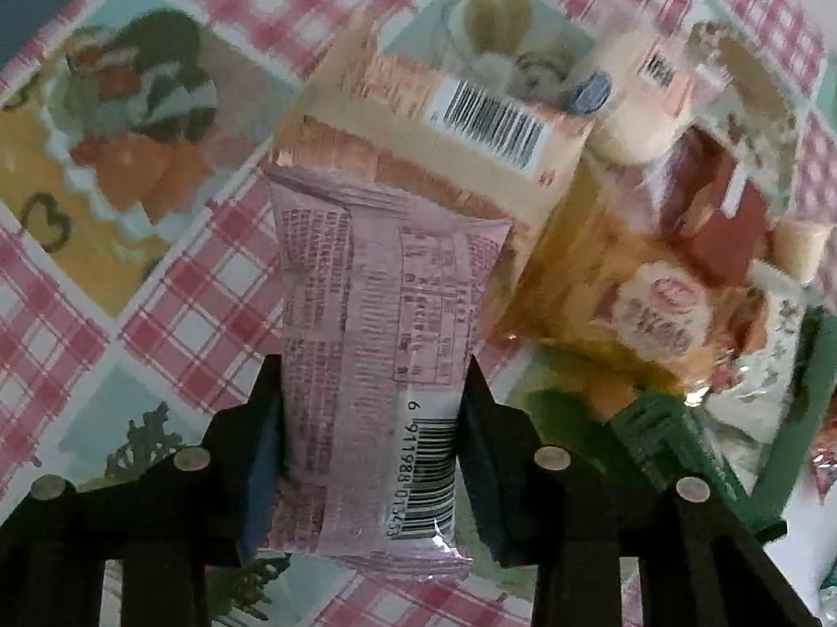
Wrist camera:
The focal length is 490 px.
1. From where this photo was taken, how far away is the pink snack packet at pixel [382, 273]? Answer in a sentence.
In this image, the depth of the pink snack packet at pixel [382, 273] is roughly 0.100 m.
